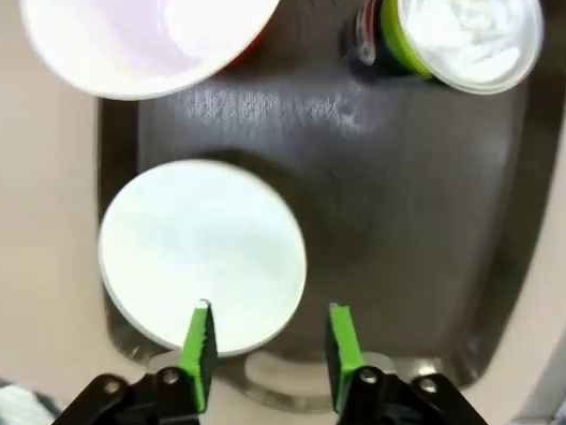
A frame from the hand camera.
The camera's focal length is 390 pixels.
1. Depth of the spot at pixel <90, 260> from the viewer? Tell me briefly.
About 263 millimetres.
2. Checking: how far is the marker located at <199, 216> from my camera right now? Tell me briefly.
I can't tell, because I don't see any marker.
3. If I'm looking through this camera, how far away is the spot at pixel <51, 75>? Tell me briefly.
It's about 220 millimetres away.
